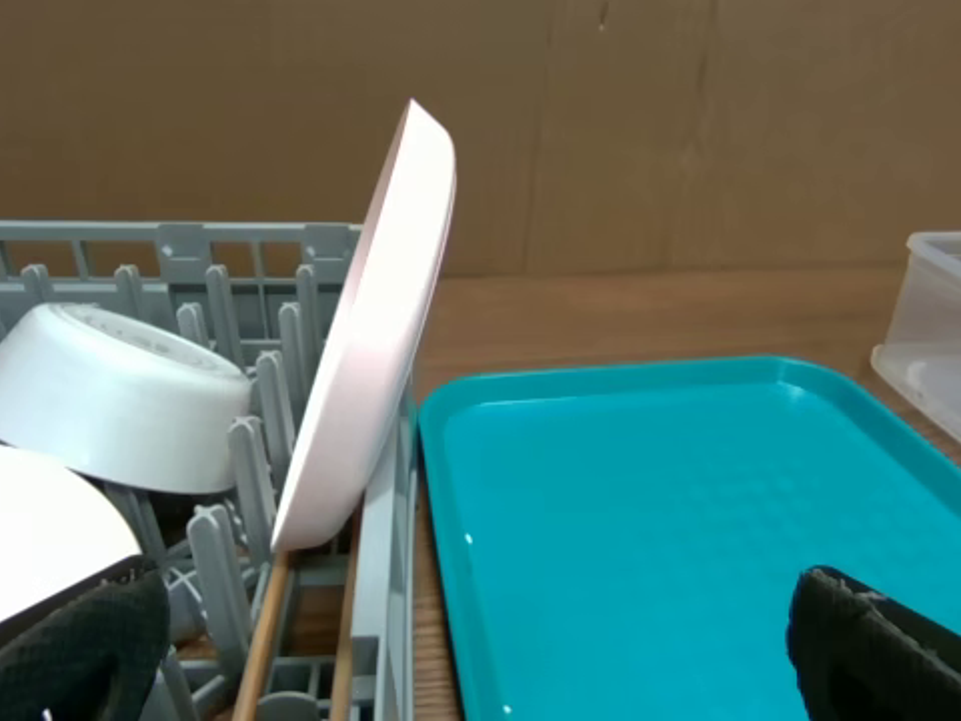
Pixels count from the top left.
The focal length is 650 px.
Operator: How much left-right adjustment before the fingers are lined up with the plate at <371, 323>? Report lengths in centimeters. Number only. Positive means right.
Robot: -3.2
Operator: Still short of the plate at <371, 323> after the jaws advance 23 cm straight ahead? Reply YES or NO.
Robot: NO.
